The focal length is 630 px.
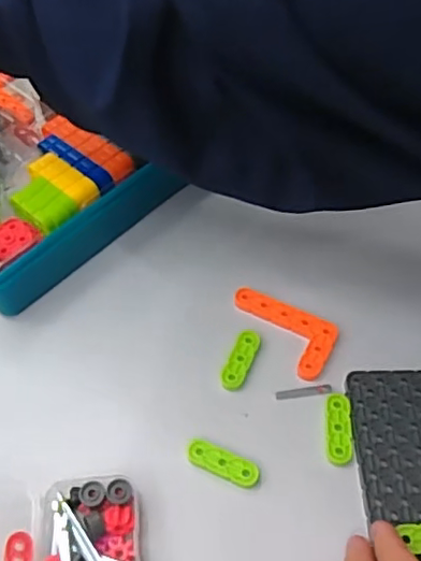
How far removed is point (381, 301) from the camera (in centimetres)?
38.2

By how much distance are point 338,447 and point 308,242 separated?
13.5 centimetres

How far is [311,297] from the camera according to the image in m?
0.38

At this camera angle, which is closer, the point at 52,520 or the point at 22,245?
the point at 52,520

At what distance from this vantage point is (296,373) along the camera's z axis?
0.35m

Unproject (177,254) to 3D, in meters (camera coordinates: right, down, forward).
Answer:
(-0.021, -0.017, 0.400)

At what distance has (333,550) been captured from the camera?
30.0cm

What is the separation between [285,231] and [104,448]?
175 millimetres

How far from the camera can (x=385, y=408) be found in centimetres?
33.9

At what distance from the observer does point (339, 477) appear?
1.051 ft

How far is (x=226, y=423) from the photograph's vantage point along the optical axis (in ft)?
1.10

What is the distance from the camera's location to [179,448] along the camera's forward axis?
32.7 cm

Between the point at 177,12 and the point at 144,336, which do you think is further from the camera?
the point at 144,336

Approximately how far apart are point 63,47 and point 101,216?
0.380 feet

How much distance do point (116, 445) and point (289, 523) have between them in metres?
0.09

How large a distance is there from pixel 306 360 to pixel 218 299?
2.56 inches

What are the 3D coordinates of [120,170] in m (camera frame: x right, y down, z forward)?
(-0.055, -0.068, 0.388)

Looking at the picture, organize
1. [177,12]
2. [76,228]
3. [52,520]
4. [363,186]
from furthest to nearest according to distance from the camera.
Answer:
[76,228] > [363,186] > [52,520] > [177,12]

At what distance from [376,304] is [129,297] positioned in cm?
14.7

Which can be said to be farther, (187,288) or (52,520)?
(187,288)

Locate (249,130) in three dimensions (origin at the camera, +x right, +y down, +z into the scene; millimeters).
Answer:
(18, -71, 303)

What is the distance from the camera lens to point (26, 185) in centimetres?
38.6

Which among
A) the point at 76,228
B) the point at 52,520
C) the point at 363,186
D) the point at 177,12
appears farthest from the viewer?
the point at 76,228
